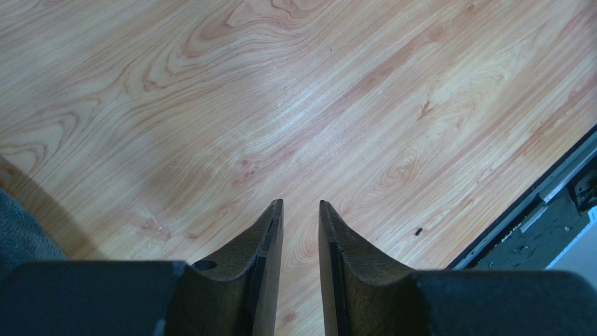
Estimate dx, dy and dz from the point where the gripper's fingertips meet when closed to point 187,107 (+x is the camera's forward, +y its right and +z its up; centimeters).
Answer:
(8.6, -8.9, 6.9)

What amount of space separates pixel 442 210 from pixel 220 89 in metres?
0.289

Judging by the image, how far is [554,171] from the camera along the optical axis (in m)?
0.428

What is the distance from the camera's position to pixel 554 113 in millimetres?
395

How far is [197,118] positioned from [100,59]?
0.243ft

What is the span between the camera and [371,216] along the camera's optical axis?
0.328m

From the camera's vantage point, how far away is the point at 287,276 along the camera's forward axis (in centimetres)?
30.8

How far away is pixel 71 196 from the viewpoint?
0.725 feet

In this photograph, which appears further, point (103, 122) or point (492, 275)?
point (103, 122)

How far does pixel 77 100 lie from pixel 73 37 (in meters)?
0.041

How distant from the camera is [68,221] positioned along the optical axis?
0.224 metres

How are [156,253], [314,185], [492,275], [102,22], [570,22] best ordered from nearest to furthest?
[492,275]
[102,22]
[156,253]
[314,185]
[570,22]

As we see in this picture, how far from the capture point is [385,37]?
28.0 centimetres

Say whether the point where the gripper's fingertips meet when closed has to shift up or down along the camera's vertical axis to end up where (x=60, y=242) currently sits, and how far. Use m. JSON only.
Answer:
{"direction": "down", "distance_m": 0.035}

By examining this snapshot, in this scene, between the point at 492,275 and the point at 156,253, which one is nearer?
the point at 492,275

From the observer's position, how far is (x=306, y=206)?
11.64 inches

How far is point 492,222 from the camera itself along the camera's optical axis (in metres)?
0.406

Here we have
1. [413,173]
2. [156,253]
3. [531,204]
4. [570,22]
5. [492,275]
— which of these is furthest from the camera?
[531,204]

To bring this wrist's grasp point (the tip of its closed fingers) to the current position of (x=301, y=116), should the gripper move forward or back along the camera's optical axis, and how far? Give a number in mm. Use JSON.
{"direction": "forward", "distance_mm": 122}

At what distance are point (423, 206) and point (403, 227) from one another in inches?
1.35

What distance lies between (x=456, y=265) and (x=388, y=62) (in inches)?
11.22

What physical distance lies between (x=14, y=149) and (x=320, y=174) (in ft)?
0.755

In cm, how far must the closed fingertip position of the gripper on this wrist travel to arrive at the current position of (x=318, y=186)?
14.7

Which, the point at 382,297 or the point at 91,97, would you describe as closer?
the point at 382,297

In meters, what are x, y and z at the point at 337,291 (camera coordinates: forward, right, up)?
(0.068, 0.008, -0.027)

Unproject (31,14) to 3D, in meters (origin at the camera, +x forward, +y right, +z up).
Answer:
(0.188, -0.170, 0.098)

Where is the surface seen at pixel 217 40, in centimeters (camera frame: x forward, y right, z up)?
(23.0, -6.5, 9.9)
